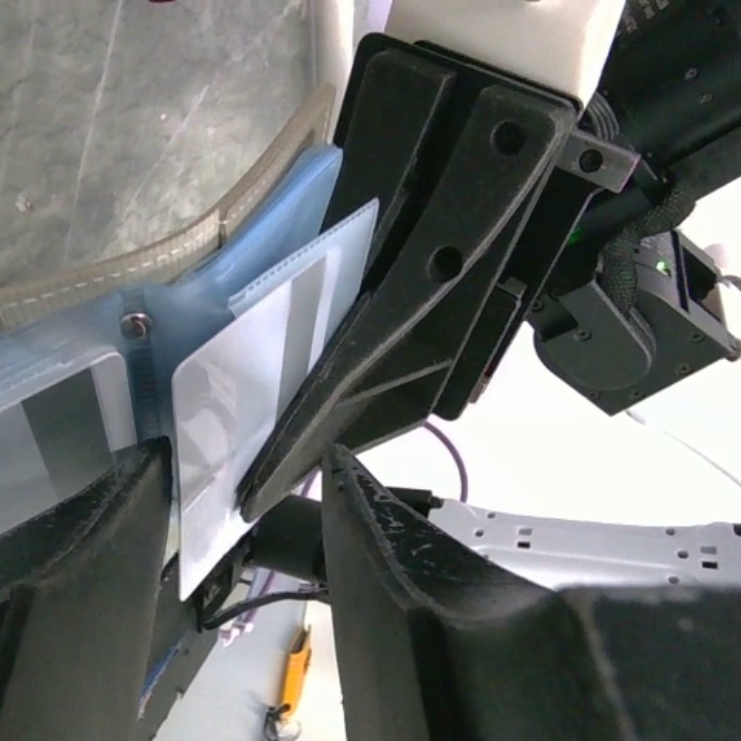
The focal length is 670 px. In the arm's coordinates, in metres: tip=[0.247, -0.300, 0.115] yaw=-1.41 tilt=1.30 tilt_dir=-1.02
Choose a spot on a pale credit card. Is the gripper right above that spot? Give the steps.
Pale credit card: at (230, 409)
Spot straight below the gripper: (228, 449)
Error right in the picture ≈ -0.002 m
Error up in the picture ≈ 0.011 m
Picture right, in the arm's axes = (cos(yaw), sin(yaw)) = (cos(-1.41), sin(-1.41)) = (0.160, -0.987)
Picture up, in the arm's axes = (-sin(yaw), cos(yaw)) = (0.987, 0.160)
Move = error right × picture right + error up × picture up = -0.002 × (0.160, -0.987) + 0.011 × (0.987, 0.160) = (0.011, 0.004) m
New position = tip + move = (0.247, -0.300) + (0.011, 0.004) = (0.258, -0.296) m
Length of the move = √(0.011² + 0.004²) = 0.012 m
Lined up (within 0.02 m)? 0.012 < 0.02, so yes
